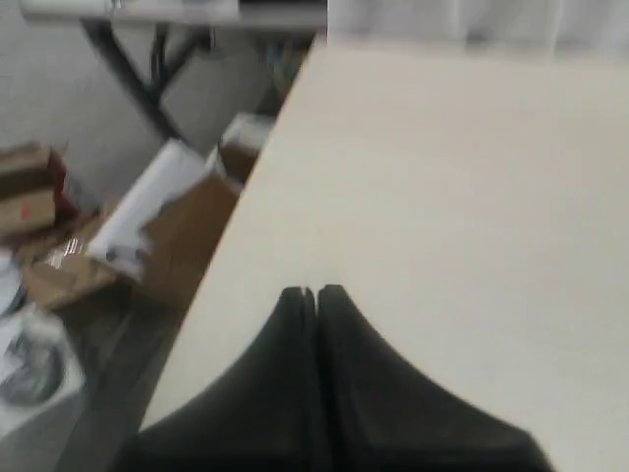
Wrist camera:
nearer the camera, pixel column 456, row 93 or pixel column 485, row 288: Pixel column 485, row 288
pixel column 55, row 176 or pixel column 362, row 326 in front: Pixel column 362, row 326
farther of pixel column 409, row 74 and pixel column 367, row 398: Pixel column 409, row 74
pixel column 485, row 101 ↔ pixel column 362, row 326 distance: 47.1 cm
sensor-to-pixel column 485, row 101 distance: 50.9 cm
